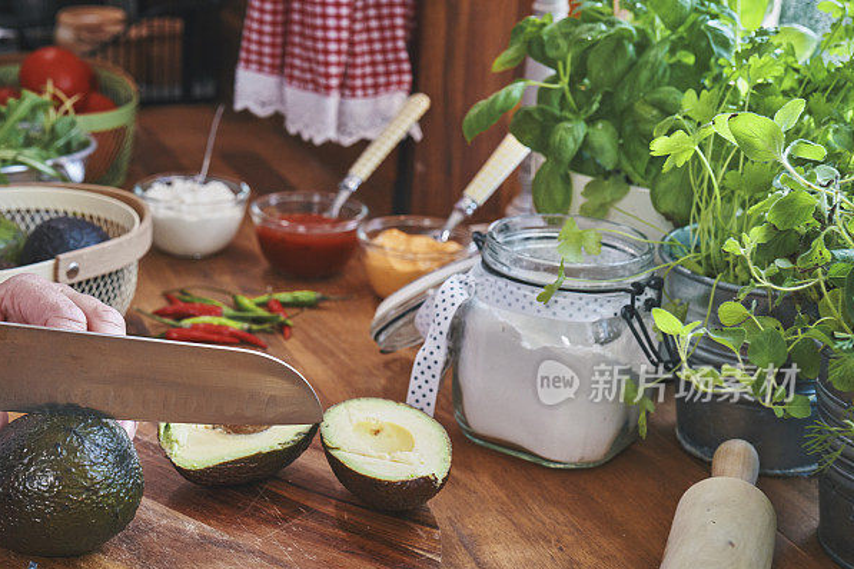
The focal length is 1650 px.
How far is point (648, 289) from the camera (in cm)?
94.1
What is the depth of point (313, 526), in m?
0.878
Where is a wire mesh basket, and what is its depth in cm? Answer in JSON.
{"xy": [42, 206], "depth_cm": 119.6}
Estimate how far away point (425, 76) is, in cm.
150.1
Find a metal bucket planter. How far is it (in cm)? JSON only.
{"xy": [730, 412], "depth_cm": 95.0}
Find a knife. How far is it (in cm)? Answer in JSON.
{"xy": [106, 378], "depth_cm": 84.9}
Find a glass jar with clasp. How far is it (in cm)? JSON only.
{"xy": [548, 340], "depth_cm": 93.5}
